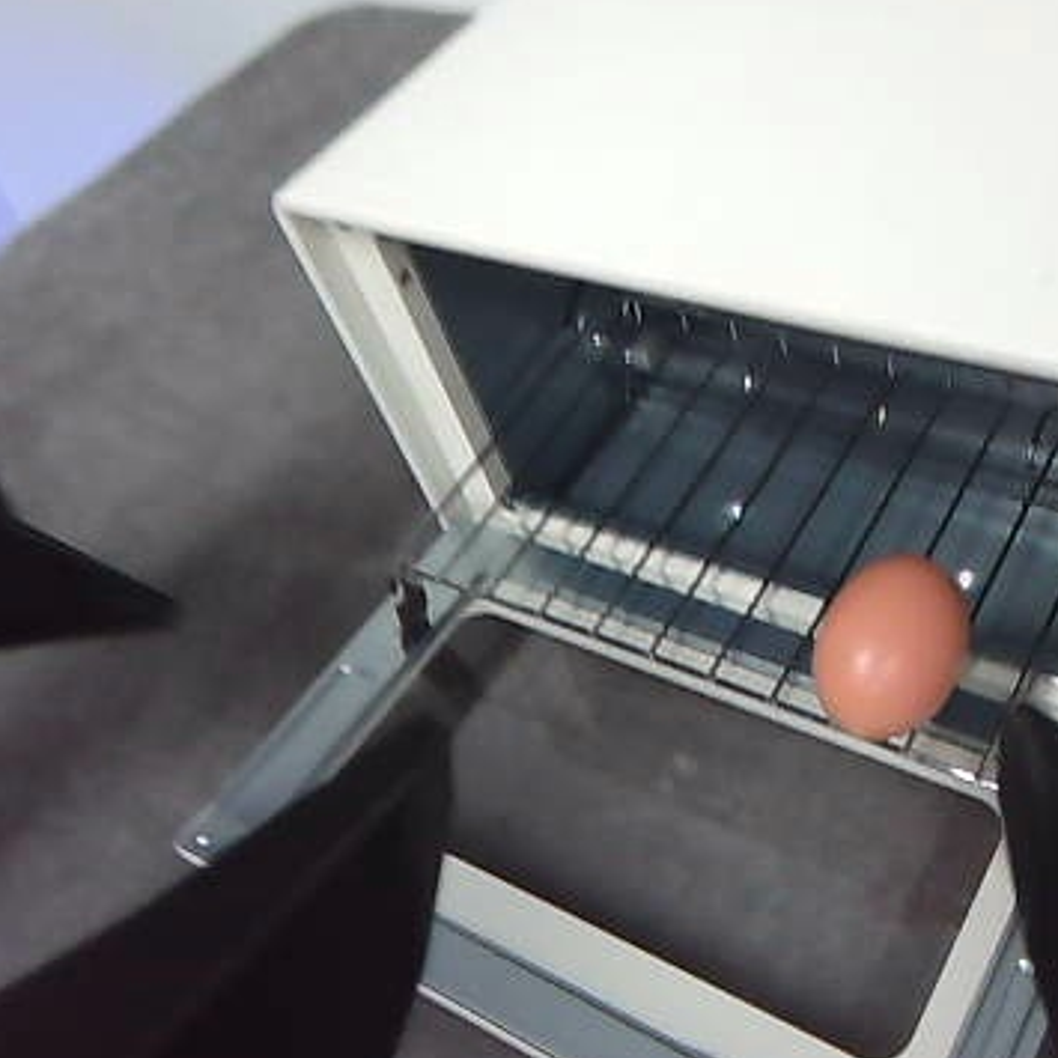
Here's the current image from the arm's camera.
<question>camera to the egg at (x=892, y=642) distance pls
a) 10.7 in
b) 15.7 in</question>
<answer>b</answer>
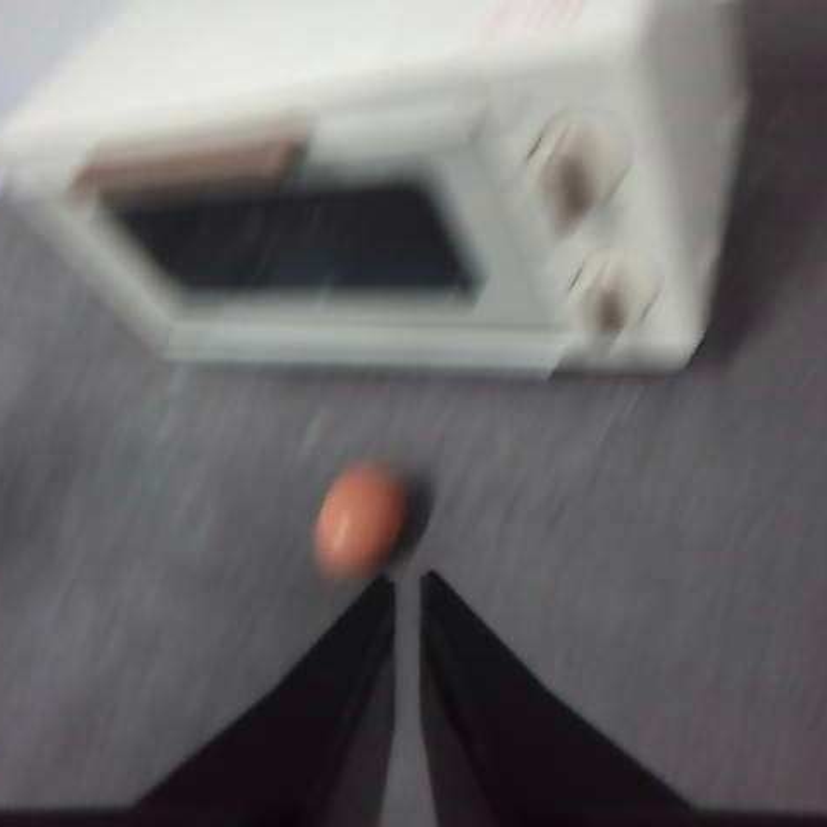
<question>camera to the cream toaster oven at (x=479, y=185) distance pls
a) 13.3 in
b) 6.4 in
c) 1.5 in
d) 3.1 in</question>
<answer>a</answer>
